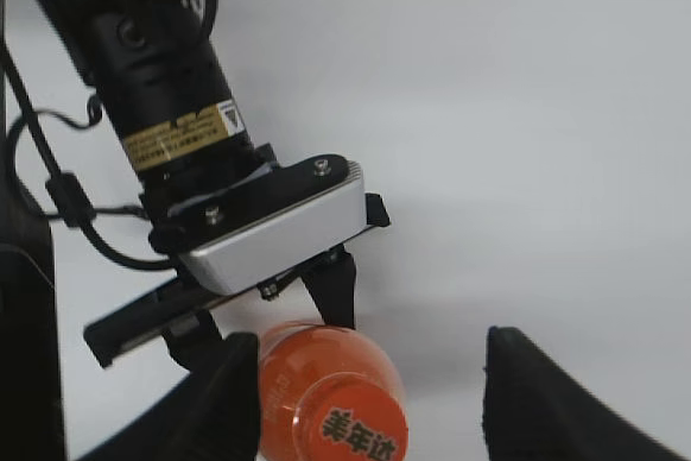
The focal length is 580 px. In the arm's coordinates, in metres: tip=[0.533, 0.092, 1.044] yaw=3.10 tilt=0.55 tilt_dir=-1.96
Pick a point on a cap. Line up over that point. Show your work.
Cap: at (359, 433)
Going straight down, the gripper lands at: (319, 343)
Gap right in the picture ≈ 0.005 m
Gap up in the picture ≈ -0.021 m
Picture right, in the arm's axes = (cos(yaw), sin(yaw)) = (cos(3.10), sin(3.10)) = (-0.999, 0.042)
Picture up, in the arm's axes = (-sin(yaw), cos(yaw)) = (-0.042, -0.999)
Move = gap right · picture right + gap up · picture up = 0.005 · (-0.999, 0.042) + (-0.021) · (-0.042, -0.999) = (-0.004, 0.021) m
New position = tip + move = (0.533, 0.092) + (-0.004, 0.021) = (0.529, 0.113) m
Length of the move = √((-0.004)² + 0.021²) = 0.021 m
Lined up to begin with (within 0.02 m)? 0.021 ≥ 0.02, so no
